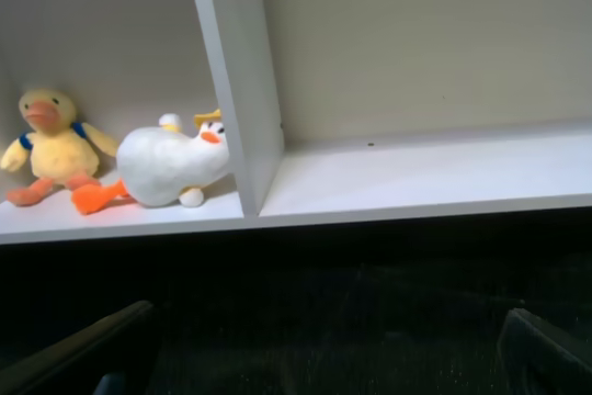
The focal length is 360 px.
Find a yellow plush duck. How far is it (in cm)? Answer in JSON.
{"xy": [55, 146], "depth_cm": 40.1}
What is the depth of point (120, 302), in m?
0.372
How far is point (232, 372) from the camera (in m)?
0.286
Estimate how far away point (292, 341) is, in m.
0.307
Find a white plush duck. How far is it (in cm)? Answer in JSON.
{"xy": [172, 164], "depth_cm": 32.9}
